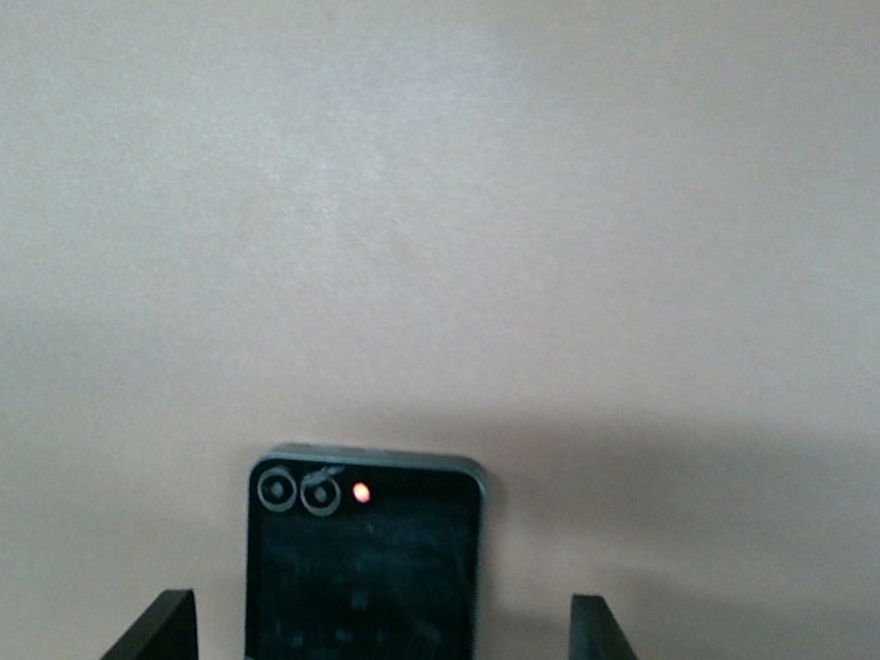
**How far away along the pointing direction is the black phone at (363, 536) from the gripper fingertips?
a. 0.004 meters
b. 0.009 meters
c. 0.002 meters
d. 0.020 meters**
d. 0.020 meters

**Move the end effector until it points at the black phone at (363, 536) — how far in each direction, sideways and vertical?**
left by 0.008 meters / up by 0.012 meters

